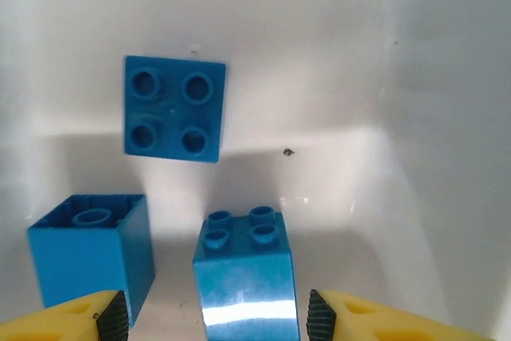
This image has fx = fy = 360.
### Is the separation between the blue brick at (247, 282) and the tool tip below 5cm? Write 1 for yes and 0 for no.
1

